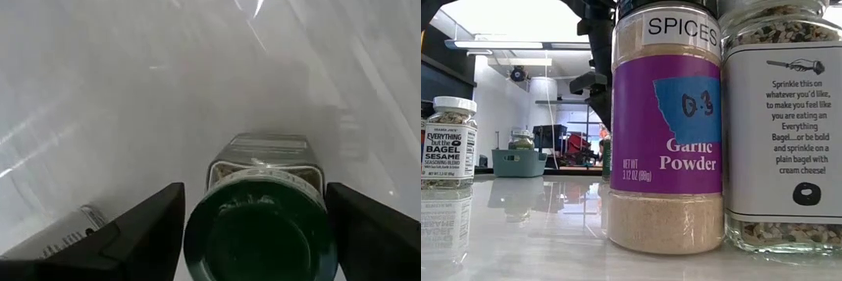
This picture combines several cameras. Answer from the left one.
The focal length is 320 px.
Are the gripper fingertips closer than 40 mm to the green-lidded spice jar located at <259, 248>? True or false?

true

